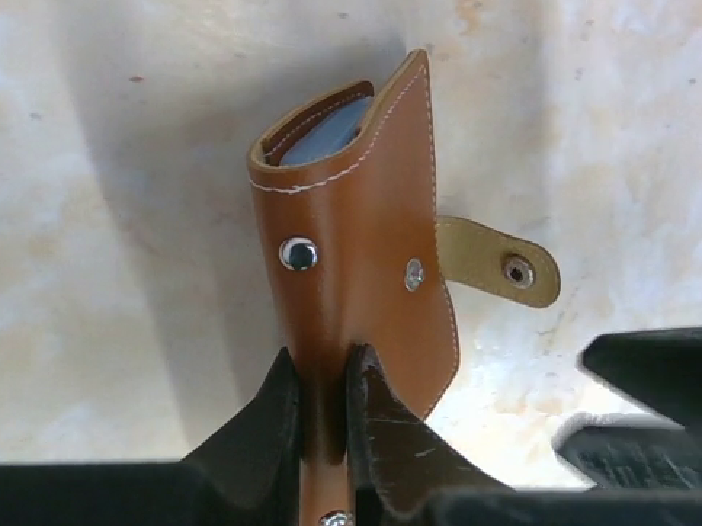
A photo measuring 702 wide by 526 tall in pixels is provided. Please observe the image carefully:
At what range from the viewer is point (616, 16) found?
207 millimetres

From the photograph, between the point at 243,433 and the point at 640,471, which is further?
the point at 640,471

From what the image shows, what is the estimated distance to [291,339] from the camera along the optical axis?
119 millimetres

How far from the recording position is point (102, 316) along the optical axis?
14.9cm

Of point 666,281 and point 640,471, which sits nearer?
point 640,471

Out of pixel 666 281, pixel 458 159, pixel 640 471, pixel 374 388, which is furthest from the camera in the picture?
pixel 666 281

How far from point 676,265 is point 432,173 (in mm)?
161

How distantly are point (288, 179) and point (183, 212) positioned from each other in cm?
5.8

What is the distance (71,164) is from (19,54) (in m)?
0.02

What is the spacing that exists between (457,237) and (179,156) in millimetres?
80

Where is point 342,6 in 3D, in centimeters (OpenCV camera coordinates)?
(-0.2, -6.4, 15.8)

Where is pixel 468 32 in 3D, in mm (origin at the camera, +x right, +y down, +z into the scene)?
(33, -65, 180)

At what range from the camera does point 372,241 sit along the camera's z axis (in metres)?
0.13

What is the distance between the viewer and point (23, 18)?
12.4cm

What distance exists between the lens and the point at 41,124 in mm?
131

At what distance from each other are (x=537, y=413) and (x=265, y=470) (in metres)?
0.19

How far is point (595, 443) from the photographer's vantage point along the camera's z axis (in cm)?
14.5

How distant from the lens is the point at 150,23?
0.446ft

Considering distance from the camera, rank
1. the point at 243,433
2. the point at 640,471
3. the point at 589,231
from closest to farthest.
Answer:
the point at 243,433, the point at 640,471, the point at 589,231

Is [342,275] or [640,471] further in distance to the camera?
[640,471]

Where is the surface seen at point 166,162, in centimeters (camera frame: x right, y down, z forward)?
(-4.3, -2.4, 14.6)

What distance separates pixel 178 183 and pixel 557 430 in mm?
188

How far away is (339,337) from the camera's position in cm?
12.0
